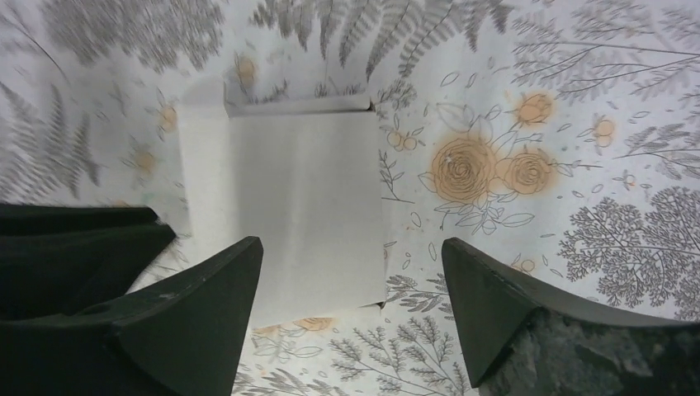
Q1. How far are the tips of the gripper jaws from the white cardboard paper box at [281, 169] in meters?
A1. 0.068 m

